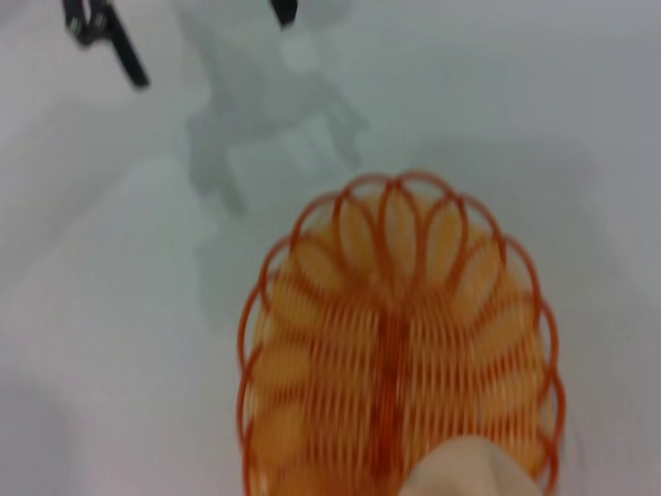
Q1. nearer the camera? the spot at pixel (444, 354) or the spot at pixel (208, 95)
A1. the spot at pixel (444, 354)

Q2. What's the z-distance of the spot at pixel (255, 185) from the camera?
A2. 37.3 cm

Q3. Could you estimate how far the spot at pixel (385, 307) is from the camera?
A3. 30.7 cm

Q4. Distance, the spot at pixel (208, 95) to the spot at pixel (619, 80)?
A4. 27.1 cm

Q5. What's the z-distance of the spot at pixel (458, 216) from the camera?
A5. 30.8 cm

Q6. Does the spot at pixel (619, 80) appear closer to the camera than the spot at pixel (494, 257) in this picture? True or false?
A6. false

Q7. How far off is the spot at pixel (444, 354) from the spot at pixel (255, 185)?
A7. 15.3 cm

